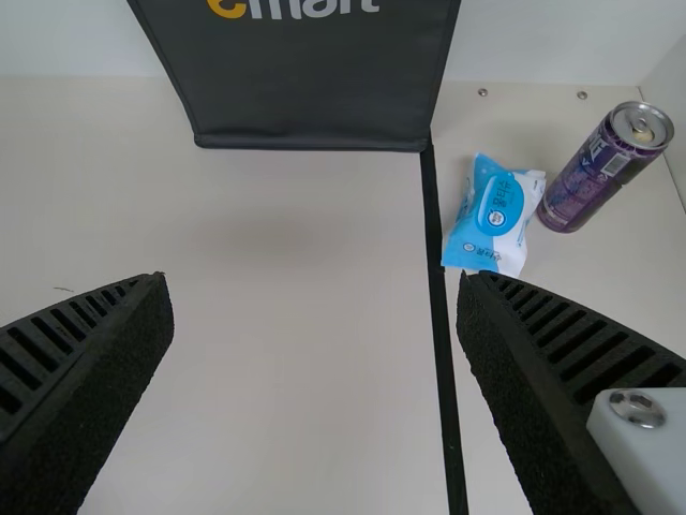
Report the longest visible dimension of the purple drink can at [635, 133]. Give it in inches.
6.2in
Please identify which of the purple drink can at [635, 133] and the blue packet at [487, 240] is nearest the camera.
The purple drink can
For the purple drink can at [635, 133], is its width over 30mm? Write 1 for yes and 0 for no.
1
